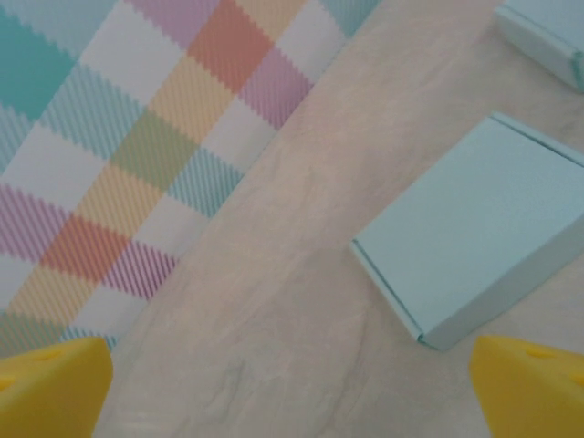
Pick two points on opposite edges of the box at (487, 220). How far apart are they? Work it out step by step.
Actual size ≈ 15.3 cm
Edges: (387, 298), (577, 151)
Size in pixels = √((577 - 387)² + (298 - 151)²) = 240 px
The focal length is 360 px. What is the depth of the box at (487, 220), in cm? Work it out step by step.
Depth = focal length × actual size / size in pixels = 360 × 15.3 / 240 = 22.9 cm
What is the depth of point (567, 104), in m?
0.278
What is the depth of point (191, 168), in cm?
52.5
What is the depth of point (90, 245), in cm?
51.1
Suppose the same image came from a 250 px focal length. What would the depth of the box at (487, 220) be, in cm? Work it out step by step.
Depth = focal length × actual size / size in pixels = 250 × 15.3 / 240 = 15.9 cm
